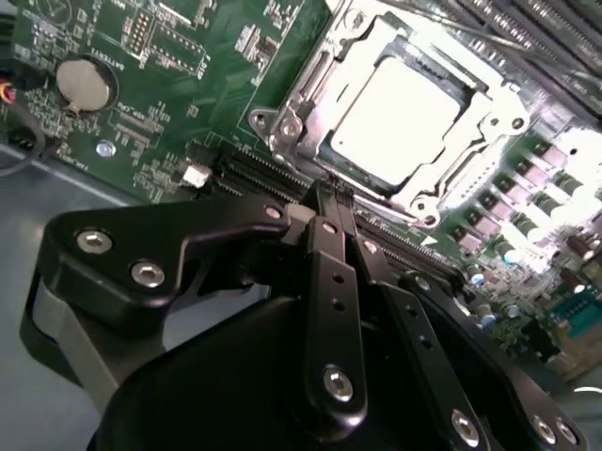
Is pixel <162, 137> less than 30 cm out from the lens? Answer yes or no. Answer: Yes.
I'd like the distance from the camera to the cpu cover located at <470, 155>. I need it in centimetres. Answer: It's roughly 16.1 cm from the lens.
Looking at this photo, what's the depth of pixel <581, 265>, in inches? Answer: Depth: 7.7 in.
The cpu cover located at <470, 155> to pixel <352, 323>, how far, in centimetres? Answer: The distance is about 11.5 cm.
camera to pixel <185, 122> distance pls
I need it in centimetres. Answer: Somewhere near 15.7 cm.
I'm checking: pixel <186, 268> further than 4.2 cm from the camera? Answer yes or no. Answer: Yes.
